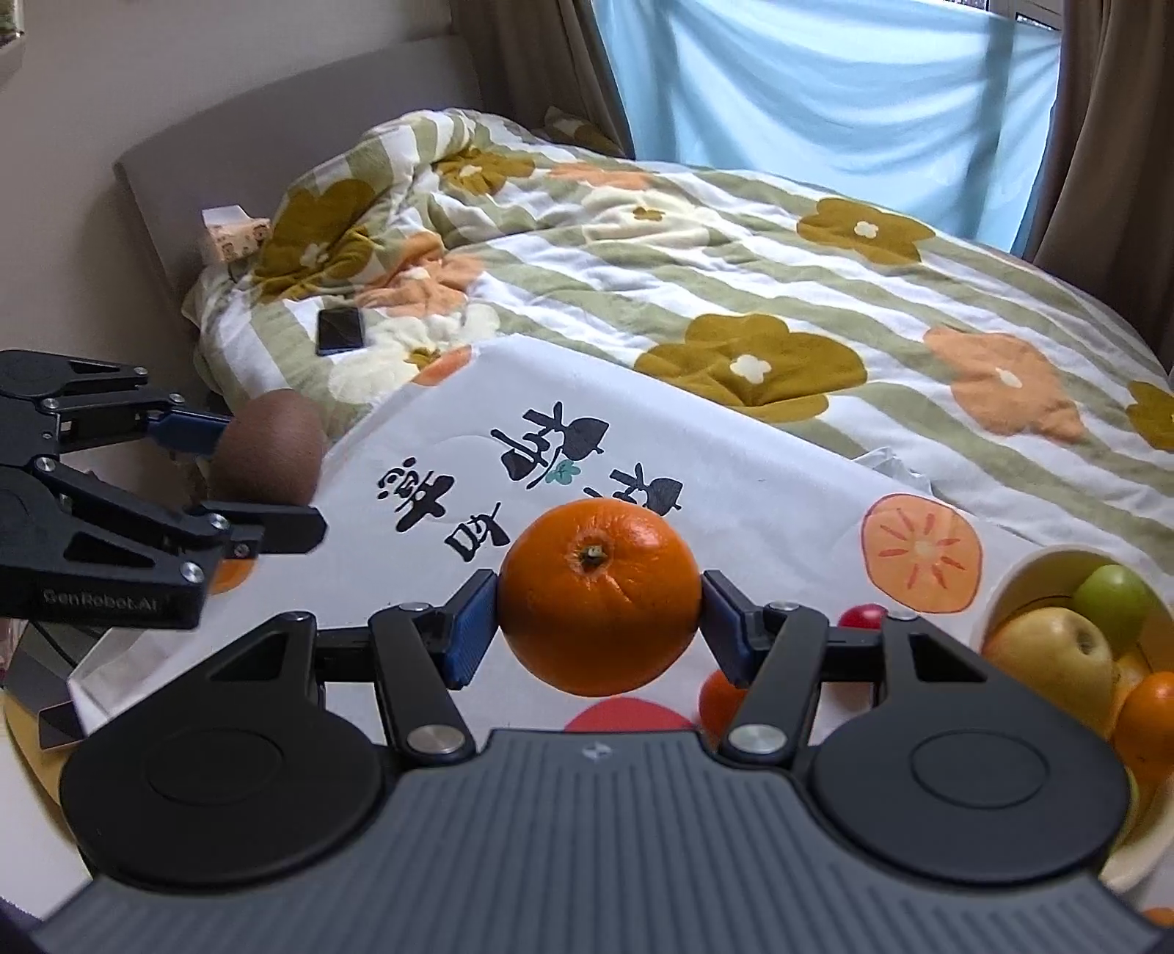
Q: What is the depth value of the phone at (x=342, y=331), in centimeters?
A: 80.6
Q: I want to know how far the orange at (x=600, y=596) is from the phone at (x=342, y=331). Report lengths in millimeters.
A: 830
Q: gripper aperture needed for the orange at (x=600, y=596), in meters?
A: 0.049
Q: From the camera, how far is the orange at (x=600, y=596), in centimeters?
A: 12.1
